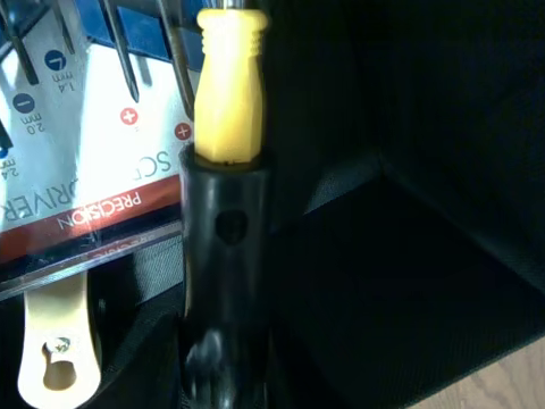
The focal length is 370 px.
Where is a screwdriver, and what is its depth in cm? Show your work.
Location: (227, 164)
Edge pixels: (181, 204), (268, 204)
Size in the image = 268 - 181 = 87 px
Actual size ~ 1.6 cm
Distance = focal length * actual size / size in the image = 370 * 1.6 / 87 = 6.8 cm
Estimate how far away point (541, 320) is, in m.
0.088
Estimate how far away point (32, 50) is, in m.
0.069
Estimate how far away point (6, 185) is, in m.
0.079
